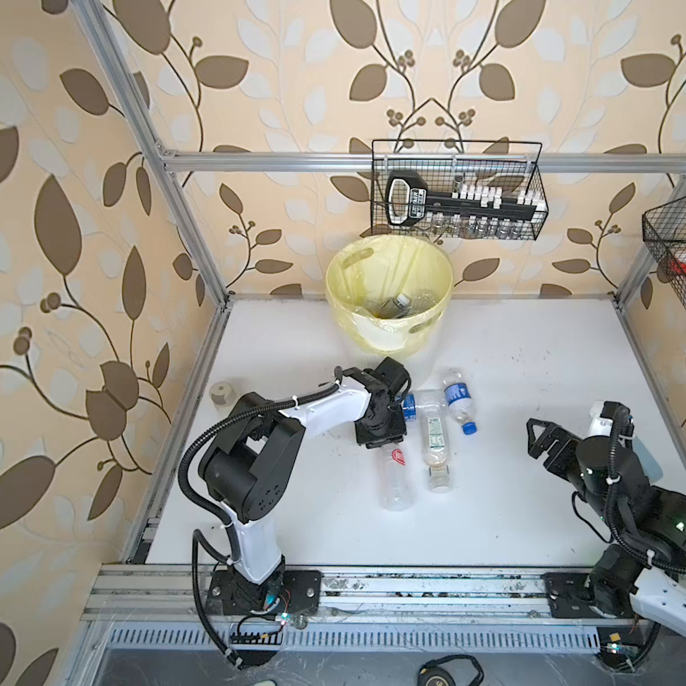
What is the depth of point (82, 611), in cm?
73.9
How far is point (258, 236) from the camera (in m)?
1.108
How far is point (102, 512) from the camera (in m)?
0.792
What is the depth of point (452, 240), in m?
1.122
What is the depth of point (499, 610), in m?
0.741
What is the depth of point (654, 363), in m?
1.130
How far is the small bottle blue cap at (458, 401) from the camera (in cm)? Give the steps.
Opposite edges: (452, 368), (465, 434)
Real size ≈ 16.1 cm
Apparent size = √((465 − 452)² + (434 − 368)²) = 67 px
Focal length ≈ 420 px
Distance from the camera = focal length × real size / apparent size = 420 × 16.1 / 67 = 100.9 cm
